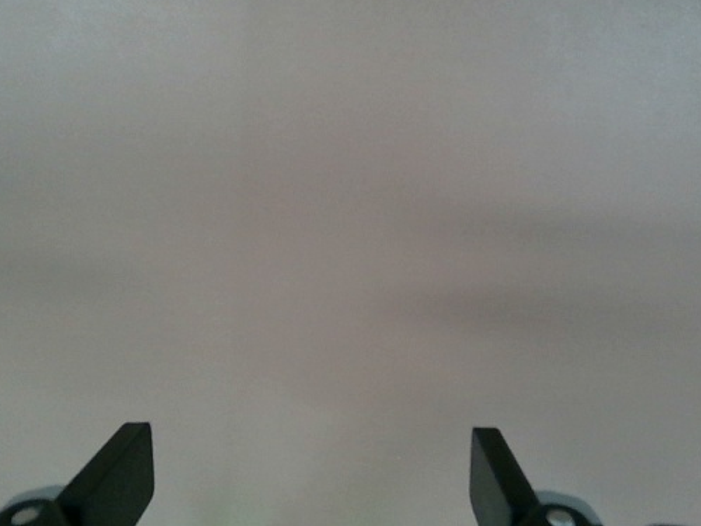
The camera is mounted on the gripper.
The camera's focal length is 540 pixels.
How much distance separates the camera from pixel (634, 115)? -> 21.5 in.
Looking at this photo, is pixel (346, 516) or pixel (275, 132) farther from where the picture was taken? -> Pixel (346, 516).
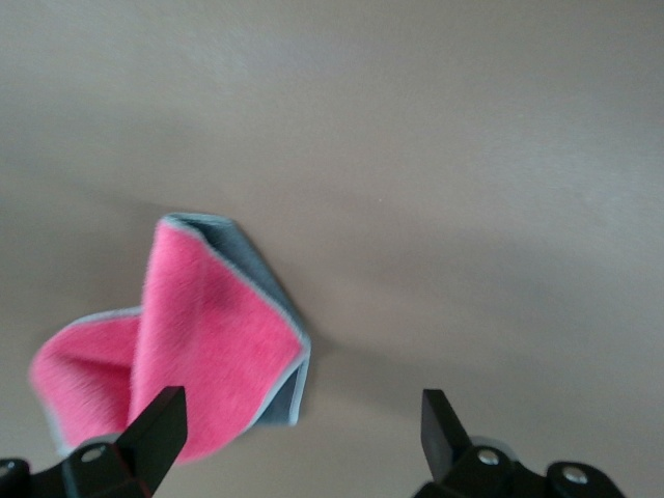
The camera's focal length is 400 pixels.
How much distance separates the camera from pixel (645, 432)? -> 10.9 in.
Looking at this photo, is pixel (446, 191) or pixel (242, 439) farther from where the picture was taken? -> Pixel (242, 439).
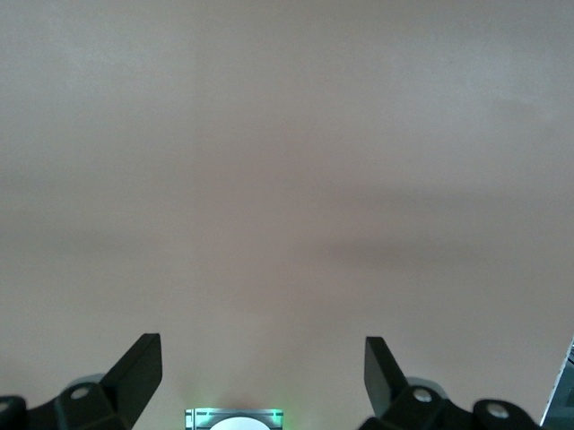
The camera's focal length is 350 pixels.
How much distance separates the camera from pixel (382, 152)? -> 22.1 in.
Looking at this photo, is pixel (180, 46) or pixel (468, 357) farther from where the picture was taken? -> Pixel (468, 357).
